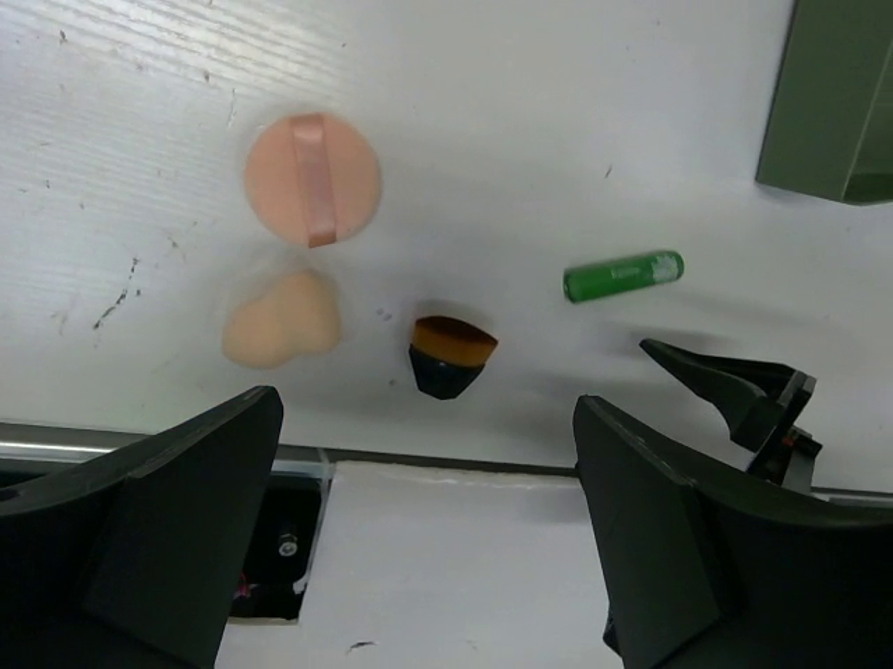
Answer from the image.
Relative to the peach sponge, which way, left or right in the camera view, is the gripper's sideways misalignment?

right

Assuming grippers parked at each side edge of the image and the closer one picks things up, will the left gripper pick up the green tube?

no

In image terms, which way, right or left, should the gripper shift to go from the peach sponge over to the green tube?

right

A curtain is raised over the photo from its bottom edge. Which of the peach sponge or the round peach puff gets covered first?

the peach sponge

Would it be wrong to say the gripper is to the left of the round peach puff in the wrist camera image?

yes

